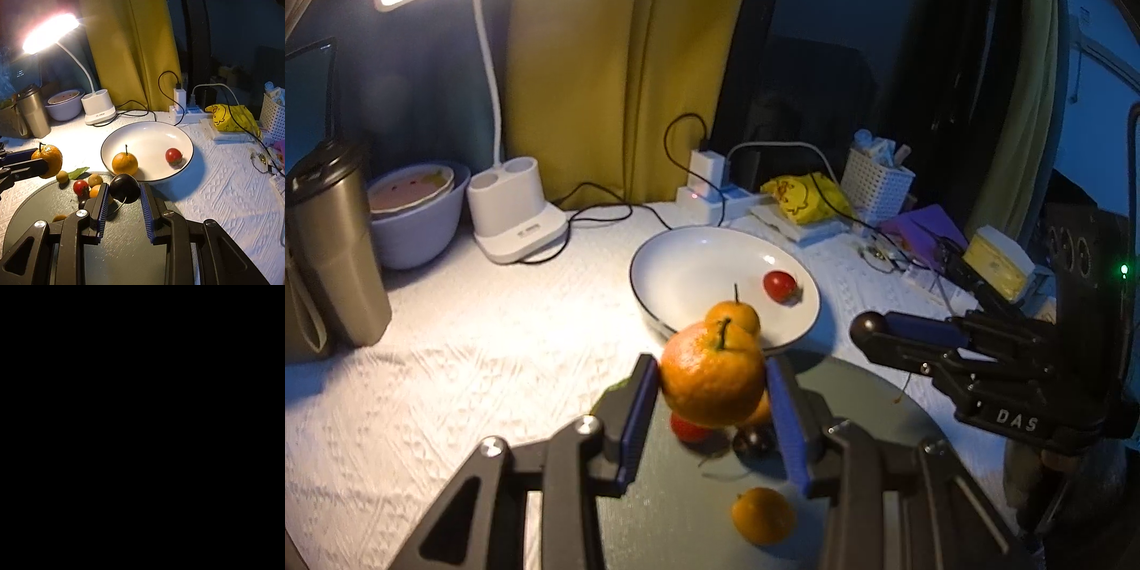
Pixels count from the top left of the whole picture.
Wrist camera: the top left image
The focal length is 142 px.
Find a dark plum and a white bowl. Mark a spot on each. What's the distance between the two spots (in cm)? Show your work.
Dark plum: pixel (124, 188), depth ≈ 11.9 cm
White bowl: pixel (149, 130), depth ≈ 32.4 cm
Gap in the image plane ≈ 9.6 cm
Depth gap = 32.4 - 11.9 = 20.5 cm
Straight-line distance = √(gap in the image plane² + depth gap²) = √(9.6² + 20.5²) = 22.6 cm
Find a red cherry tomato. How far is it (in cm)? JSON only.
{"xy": [173, 155], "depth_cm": 23.3}
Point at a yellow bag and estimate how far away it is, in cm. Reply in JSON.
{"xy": [224, 122], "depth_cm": 25.5}
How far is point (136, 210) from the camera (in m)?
0.192
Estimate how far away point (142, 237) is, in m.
0.158
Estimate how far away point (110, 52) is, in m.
0.329
